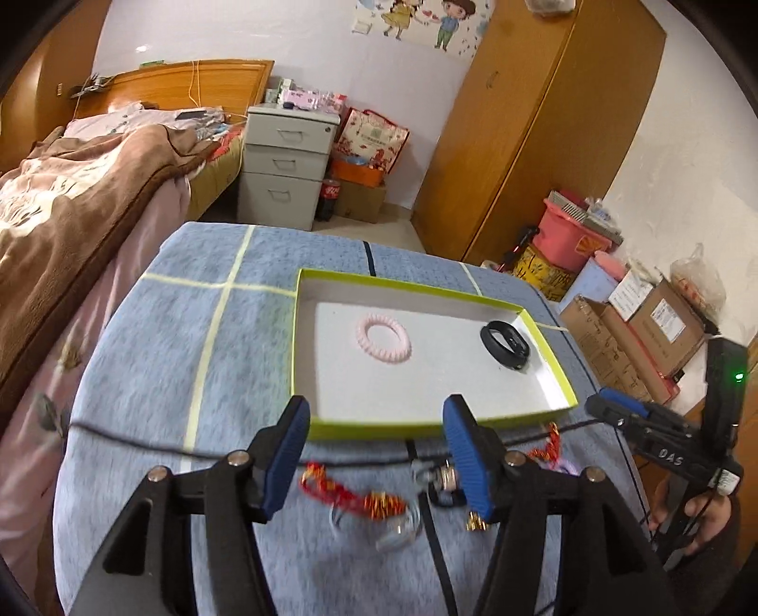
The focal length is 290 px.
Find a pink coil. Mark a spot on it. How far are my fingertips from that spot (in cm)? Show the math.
Where the fingertips would meet: pixel (374, 401), depth ≈ 13.1 cm
Pink coil: pixel (393, 356), depth ≈ 25.6 cm
Forward = object depth - fingertip depth = 25.6 - 13.1 = 12.5 cm
Right of the fingertips ≈ 1.7 cm
Down from the fingertips ≈ -0.8 cm
Straight-line distance = sqrt(forward^2 + right^2 + down^2) = sqrt(12.5^2 + 1.7^2 + (-0.8)^2) = 12.6 cm
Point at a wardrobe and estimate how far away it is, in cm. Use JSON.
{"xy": [551, 122], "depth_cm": 72.3}
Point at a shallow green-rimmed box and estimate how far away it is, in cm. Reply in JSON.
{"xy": [359, 396], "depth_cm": 22.0}
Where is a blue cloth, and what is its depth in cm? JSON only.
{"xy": [138, 390], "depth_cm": 15.6}
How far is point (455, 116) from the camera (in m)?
1.280
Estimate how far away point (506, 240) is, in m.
1.094
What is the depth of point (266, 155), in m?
1.039
